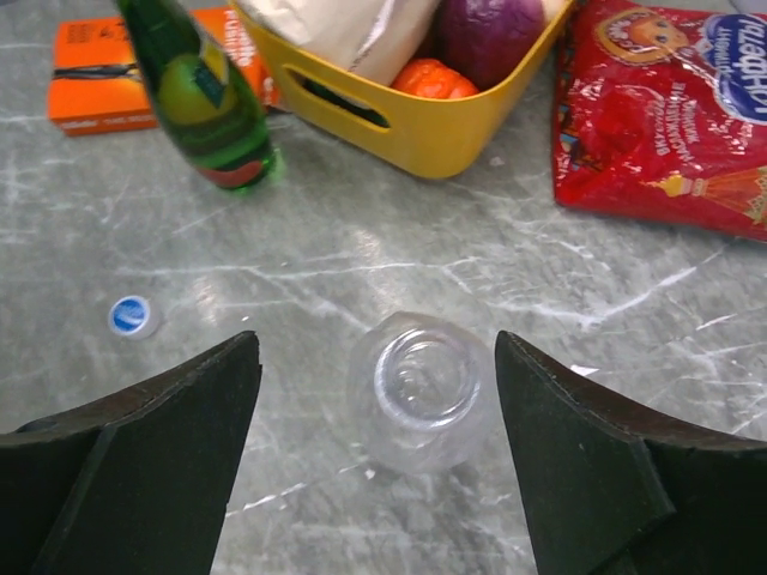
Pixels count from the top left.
A person stands in front of the camera, facing it. Which of their hands, right or left, is nearer to the bottle located at (206, 107)?
A: right
B: left
Answer: A: right
Turning the picture 90 degrees anticlockwise into portrait, which half would hold the cap located at (134, 320), the bottom or top?
A: bottom
B: top
Answer: A: bottom
For someone looking through this camera's viewfinder, is the cap located at (134, 320) on their left or right?
A: right
B: left
Answer: B: left
Suppose a sheet of paper hides the photo's left half. Would most of the bottle located at (206, 107) be hidden?
A: yes
B: no
Answer: A: yes
